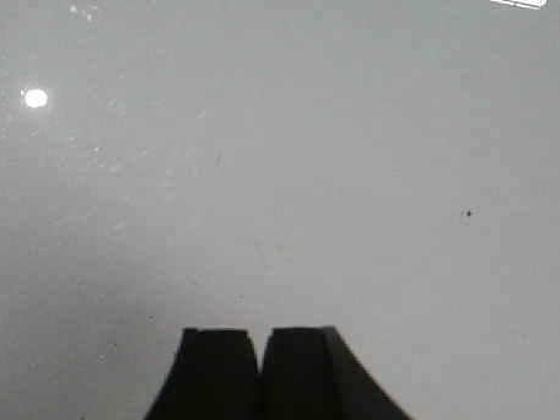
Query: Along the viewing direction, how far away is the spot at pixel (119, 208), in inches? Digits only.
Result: 12.6
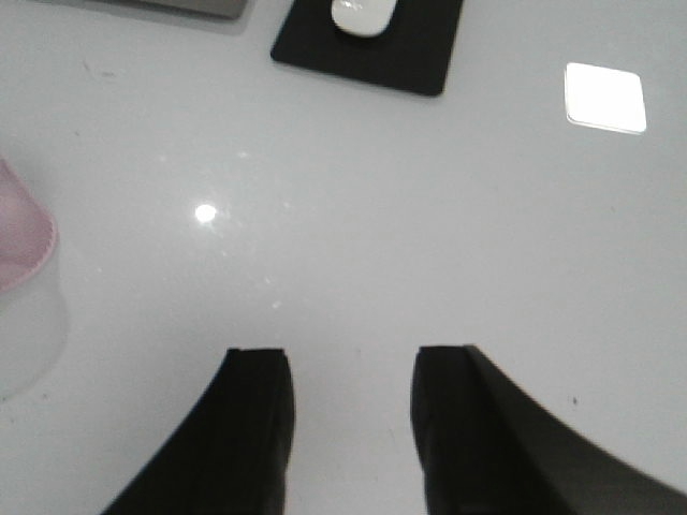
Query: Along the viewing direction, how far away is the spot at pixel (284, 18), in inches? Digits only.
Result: 20.4
